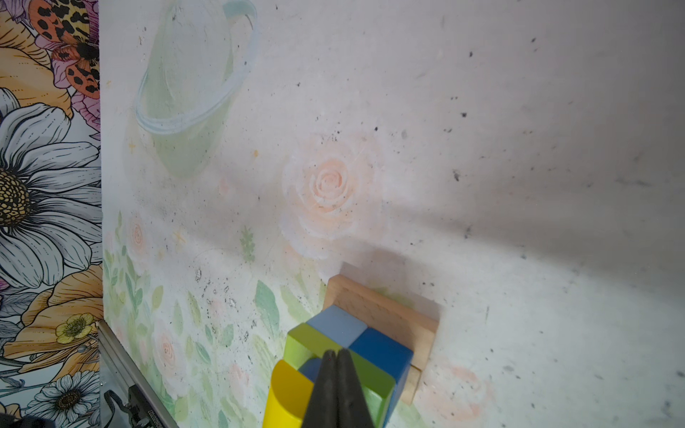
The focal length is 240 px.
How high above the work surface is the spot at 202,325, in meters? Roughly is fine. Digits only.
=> 0.00
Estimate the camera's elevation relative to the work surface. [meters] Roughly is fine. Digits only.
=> 0.15
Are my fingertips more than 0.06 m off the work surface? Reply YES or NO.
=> YES
